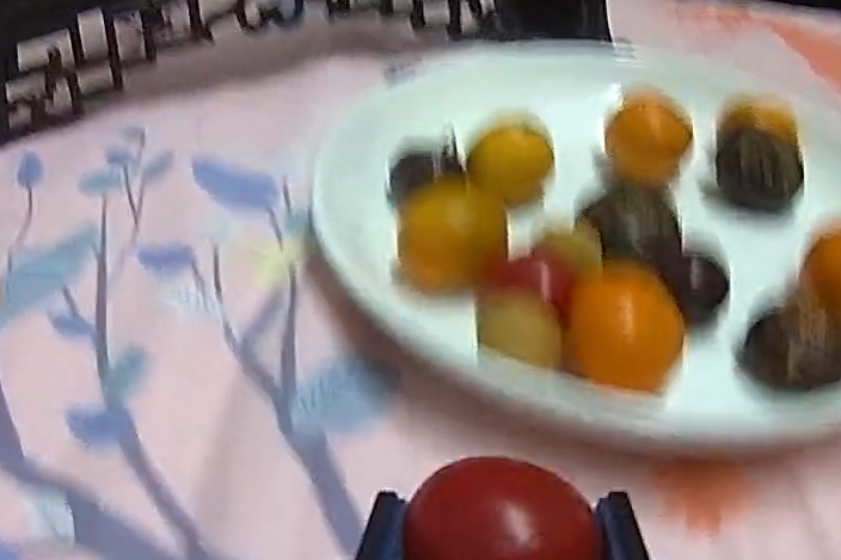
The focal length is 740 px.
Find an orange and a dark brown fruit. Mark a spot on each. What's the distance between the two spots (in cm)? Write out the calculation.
Orange: at (627, 324), depth ≈ 20.5 cm
Dark brown fruit: at (799, 345), depth ≈ 21.8 cm
Offset across the image ≈ 5.9 cm
Depth offset = 21.8 - 20.5 = 1.3 cm
Straight-line distance = sqrt(offset across the image^2 + depth offset^2) = sqrt(5.9^2 + 1.3^2) = 6.0 cm
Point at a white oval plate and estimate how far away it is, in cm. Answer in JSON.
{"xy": [508, 81], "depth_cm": 35.1}
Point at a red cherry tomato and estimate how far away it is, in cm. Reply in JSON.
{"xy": [501, 539], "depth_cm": 10.4}
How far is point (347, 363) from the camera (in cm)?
23.2
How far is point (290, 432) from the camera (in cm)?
21.0
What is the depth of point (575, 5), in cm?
40.5
